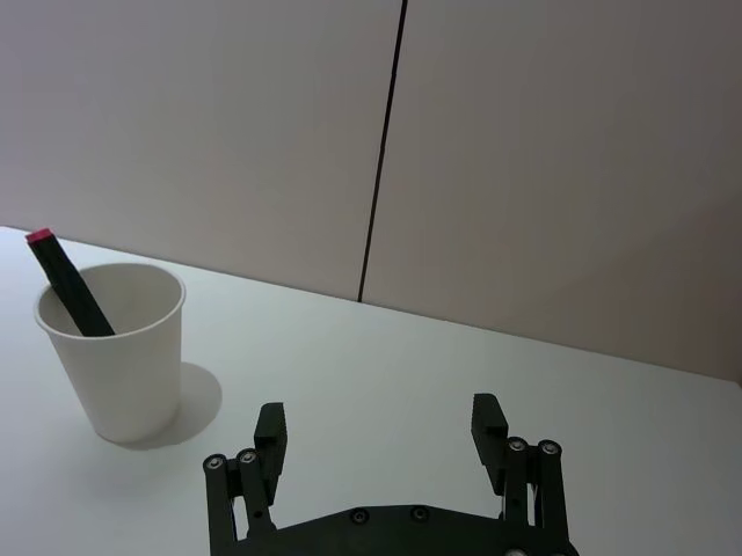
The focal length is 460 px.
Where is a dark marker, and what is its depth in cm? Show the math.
Location: (68, 287)
Edges: (57, 293), (81, 278)
Size in the image = √((81 - 57)² + (293 - 278)²) = 28 px
Real size ≈ 1.8 cm
Depth = focal length · real size / size in the image = 460 · 1.8 / 28 = 29.6 cm
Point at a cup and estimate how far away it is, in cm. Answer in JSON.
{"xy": [116, 360], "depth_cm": 28.3}
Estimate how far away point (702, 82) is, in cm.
35.9
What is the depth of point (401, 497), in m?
0.341
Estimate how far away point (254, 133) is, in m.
0.449
